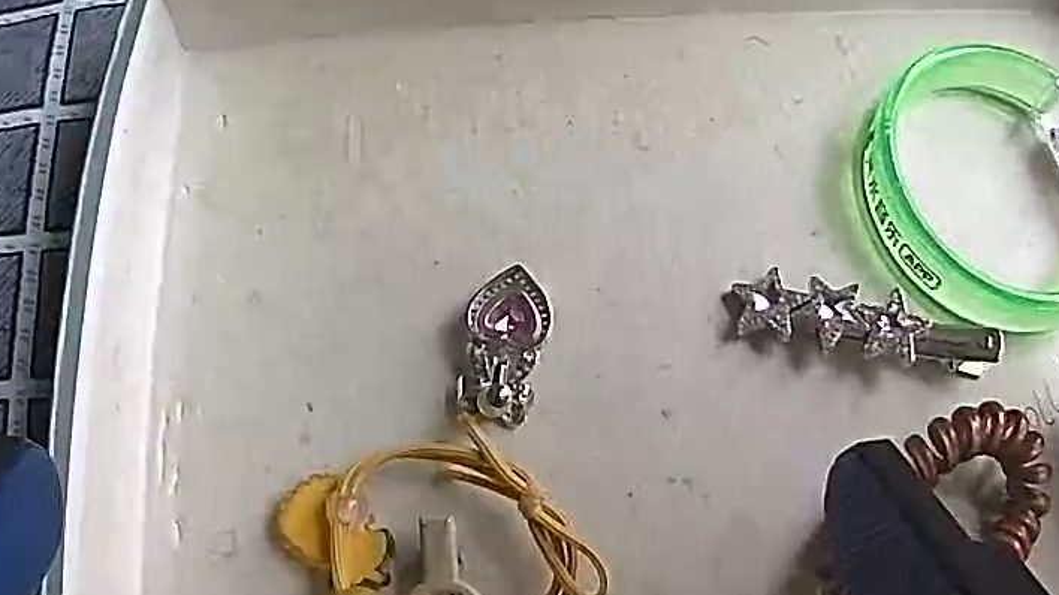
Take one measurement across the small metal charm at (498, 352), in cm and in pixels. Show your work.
Actual span ≈ 3.3 cm
Opposite edges: (482, 418), (520, 265)
Span in the image = √((520 - 482)² + (418 - 265)²) = 158 px
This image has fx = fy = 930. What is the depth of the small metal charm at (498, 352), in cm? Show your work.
Distance from the camera = focal length · actual span / span in the image = 930 · 3.3 / 158 = 19.4 cm
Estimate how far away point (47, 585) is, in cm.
14.3
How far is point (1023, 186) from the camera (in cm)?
20.4
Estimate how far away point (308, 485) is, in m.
0.18
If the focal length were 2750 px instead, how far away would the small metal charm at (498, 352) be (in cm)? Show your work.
Distance from the camera = focal length · actual span / span in the image = 2750 · 3.3 / 158 = 57.4 cm
